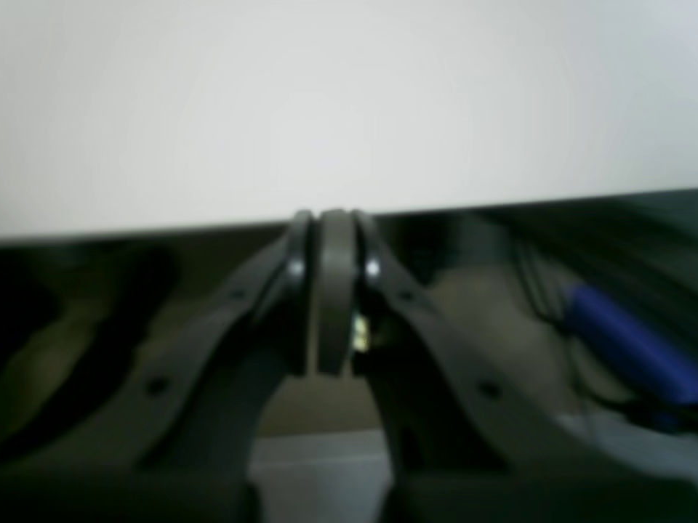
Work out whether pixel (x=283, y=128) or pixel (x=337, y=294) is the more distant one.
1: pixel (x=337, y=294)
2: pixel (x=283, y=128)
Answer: 2
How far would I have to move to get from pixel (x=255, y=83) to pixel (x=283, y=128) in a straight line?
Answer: 1.6 centimetres
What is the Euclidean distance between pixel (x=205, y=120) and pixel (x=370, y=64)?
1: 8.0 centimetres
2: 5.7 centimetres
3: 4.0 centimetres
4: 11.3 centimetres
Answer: 2
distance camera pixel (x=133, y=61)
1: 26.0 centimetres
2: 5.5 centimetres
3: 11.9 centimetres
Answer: 3
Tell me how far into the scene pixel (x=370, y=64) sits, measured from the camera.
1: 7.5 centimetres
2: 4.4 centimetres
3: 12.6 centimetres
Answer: 3
